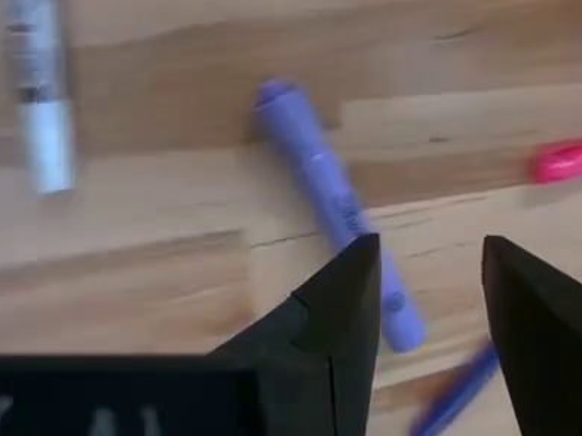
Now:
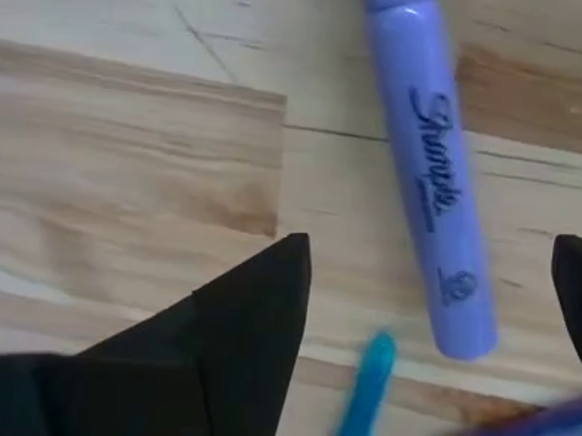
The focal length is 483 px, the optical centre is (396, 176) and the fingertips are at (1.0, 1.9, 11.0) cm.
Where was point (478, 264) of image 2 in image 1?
[401, 285]
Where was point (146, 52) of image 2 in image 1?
[134, 234]
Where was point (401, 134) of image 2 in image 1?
[332, 226]
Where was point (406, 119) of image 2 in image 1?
[334, 216]
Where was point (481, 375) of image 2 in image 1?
[421, 362]
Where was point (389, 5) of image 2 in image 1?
[310, 156]
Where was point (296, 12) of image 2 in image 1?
[237, 176]
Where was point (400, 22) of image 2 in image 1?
[317, 164]
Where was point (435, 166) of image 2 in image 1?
[358, 236]
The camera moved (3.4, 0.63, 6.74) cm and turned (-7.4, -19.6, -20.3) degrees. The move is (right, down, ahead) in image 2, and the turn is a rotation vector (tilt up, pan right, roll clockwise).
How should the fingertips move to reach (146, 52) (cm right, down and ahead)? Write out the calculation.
Same point in image 1: (134, 234)
Lens distortion: small
With the camera's turn undone = (134, 234) rotated by (7.4, 19.6, 20.3) degrees = (324, 112)
Parallax in x = 324 - 146 = 178 px
Pixels from centre = 324 - 396 = -72 px
Depth = (focal length × move right - pixels from centre × move ahead) / parallax = (483 × 3.4 - (-72) × 6.74) / 178 = (1642.2 - (-485.28)) / 178 = 2127.48 / 178 = 12.0 cm
Right of the camera = (x - centre x) × depth / focal length = (146 - 396) × 12.0 / 483 = -6.2 cm
Down from the camera = (y - centre y) × depth / focal length = (52 - 176) × 12.0 / 483 = -3.1 cm
From the fingertips = (right, down, depth) - fingertips = (-6.2, -3.1, 12.0) - (1.0, 1.9, 11.0) = (-7.2, -5.0, 1.0) cm
Would the fingertips close on that exact spot? no
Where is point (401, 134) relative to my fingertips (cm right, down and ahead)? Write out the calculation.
Same point in image 1: (332, 226)
Lens distortion: small
With the camera's turn undone = (332, 226) rotated by (7.4, 19.6, 20.3) degrees = (493, 168)
Parallax in x = 493 - 401 = 92 px
Pixels from centre = 493 - 396 = 97 px
Depth = (focal length × move right - pixels from centre × move ahead) / parallax = (483 × 3.4 - 97 × 6.74) / 92 = (1642.2 - 653.78) / 92 = 988.42 / 92 = 10.7 cm
Right of the camera = (x - centre x) × depth / focal length = (401 - 396) × 10.7 / 483 = 0.1 cm
Down from the camera = (y - centre y) × depth / focal length = (134 - 176) × 10.7 / 483 = -0.9 cm
From the fingertips = (right, down, depth) - fingertips = (0.1, -0.9, 10.7) - (1.0, 1.9, 11.0) = (-0.9, -2.8, -0.3) cm
Would the fingertips close on that exact spot? no
